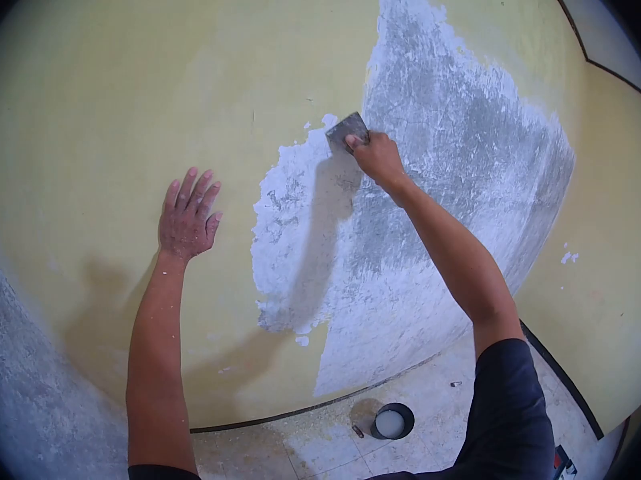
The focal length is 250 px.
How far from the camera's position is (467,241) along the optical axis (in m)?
0.297

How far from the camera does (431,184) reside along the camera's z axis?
56.6cm

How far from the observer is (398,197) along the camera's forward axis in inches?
13.85

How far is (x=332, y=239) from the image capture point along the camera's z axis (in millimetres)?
543

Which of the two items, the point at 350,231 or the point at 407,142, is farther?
the point at 350,231

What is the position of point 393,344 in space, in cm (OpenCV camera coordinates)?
(34.6, 48.7, 104.4)

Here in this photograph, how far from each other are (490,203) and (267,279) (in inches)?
31.27

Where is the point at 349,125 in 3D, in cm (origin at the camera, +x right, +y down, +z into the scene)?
(5.2, -20.0, 39.5)

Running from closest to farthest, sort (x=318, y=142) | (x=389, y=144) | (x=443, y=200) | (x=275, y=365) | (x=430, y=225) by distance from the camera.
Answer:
(x=430, y=225)
(x=389, y=144)
(x=318, y=142)
(x=443, y=200)
(x=275, y=365)

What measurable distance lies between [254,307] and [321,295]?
17.7 centimetres

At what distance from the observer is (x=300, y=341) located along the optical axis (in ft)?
2.382

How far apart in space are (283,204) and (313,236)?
0.348 feet

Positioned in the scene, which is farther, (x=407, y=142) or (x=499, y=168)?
(x=499, y=168)

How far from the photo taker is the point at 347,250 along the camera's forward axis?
1.892 ft

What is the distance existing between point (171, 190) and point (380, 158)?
0.334 m

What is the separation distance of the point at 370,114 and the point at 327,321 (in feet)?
1.892

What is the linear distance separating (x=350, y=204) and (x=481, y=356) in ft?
1.236

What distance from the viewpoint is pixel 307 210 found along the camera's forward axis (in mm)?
475

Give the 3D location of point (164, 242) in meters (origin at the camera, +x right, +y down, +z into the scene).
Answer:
(-0.269, 0.004, 0.363)

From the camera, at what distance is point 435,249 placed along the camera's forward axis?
32.7 cm

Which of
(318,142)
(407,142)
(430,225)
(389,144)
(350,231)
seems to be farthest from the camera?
(350,231)

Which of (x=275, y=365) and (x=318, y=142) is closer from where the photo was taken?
(x=318, y=142)

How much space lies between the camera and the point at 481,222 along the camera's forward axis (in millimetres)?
769
